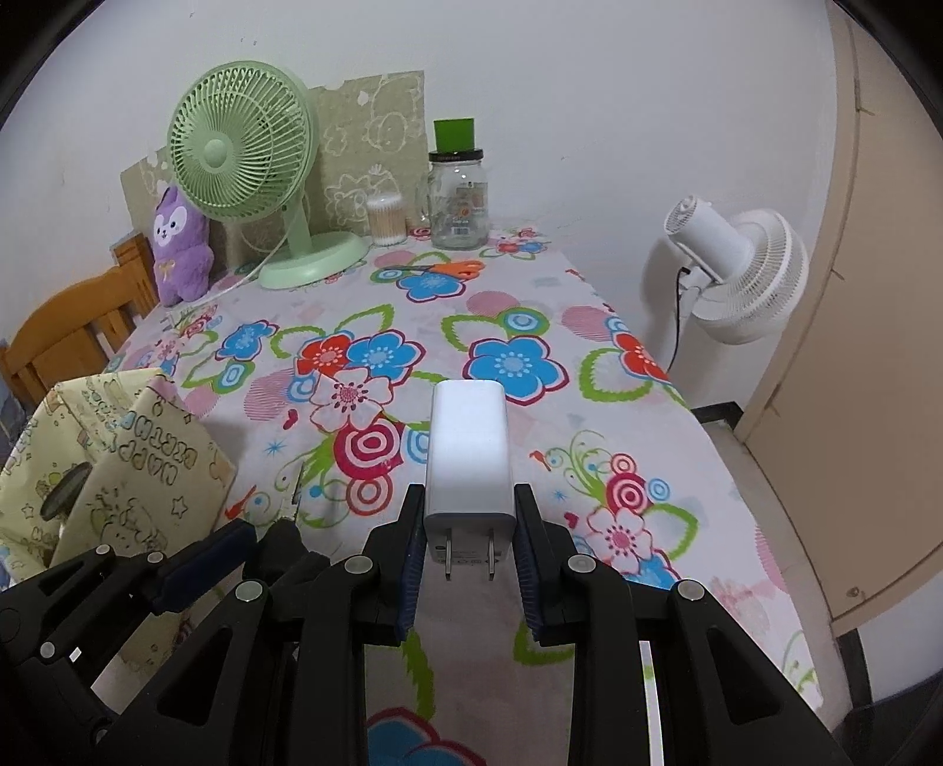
Operator: Ignore everything else; how wide is the white charger? Give it in centimeters.
Robot: 2.6
Operator: Find the distance between the flowered tablecloth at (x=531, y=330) and the camera. Give it in centimeters.
Robot: 32.0
Operator: How long is the white charger from one end to the other? Give it in centimeters.
Robot: 6.6
